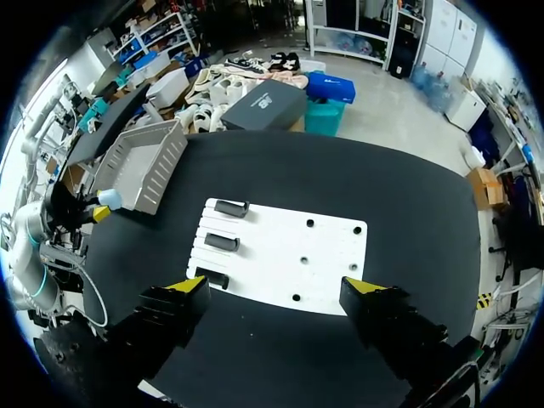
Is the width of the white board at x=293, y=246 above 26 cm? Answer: Nope.
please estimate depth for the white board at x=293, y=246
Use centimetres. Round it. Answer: 28 cm.
